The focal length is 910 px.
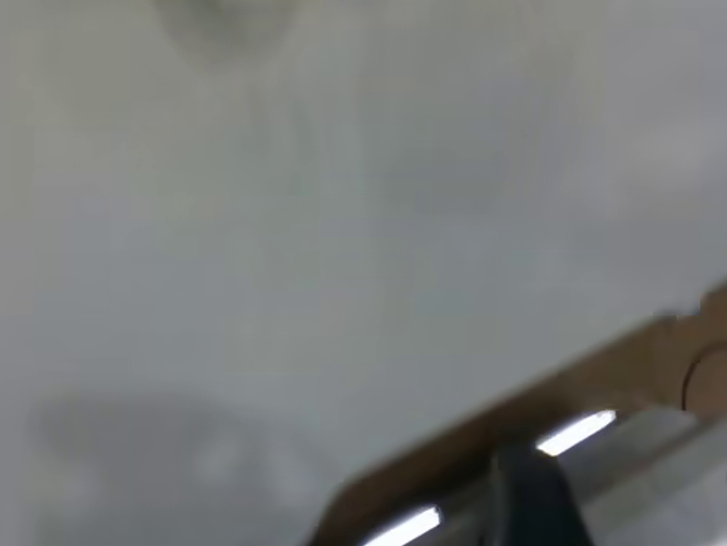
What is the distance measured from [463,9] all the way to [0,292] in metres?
0.332

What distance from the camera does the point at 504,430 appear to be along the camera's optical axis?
1.473 metres

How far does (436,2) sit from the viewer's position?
0.588 meters

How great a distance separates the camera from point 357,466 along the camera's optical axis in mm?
543

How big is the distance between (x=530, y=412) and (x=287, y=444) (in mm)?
1011

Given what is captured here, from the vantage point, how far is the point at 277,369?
538 mm

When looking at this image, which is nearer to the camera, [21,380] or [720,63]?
[21,380]

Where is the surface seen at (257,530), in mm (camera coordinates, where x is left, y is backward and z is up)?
(61, -525, -150)

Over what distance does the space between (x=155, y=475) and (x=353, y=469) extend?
0.116m

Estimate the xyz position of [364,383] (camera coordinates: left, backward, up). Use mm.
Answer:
(-1, -549, -67)

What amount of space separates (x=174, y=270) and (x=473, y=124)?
209mm

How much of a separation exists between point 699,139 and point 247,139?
0.974 ft

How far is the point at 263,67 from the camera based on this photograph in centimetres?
56.1

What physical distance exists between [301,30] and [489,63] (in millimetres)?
122

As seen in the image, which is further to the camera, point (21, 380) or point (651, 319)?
point (651, 319)

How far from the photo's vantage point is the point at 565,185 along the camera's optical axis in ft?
1.942

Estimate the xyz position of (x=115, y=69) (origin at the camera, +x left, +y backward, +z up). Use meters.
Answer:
(0.147, -0.541, 0.121)

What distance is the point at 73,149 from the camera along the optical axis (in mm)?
529

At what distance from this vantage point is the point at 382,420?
549mm

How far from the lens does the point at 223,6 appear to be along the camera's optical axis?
56.1cm
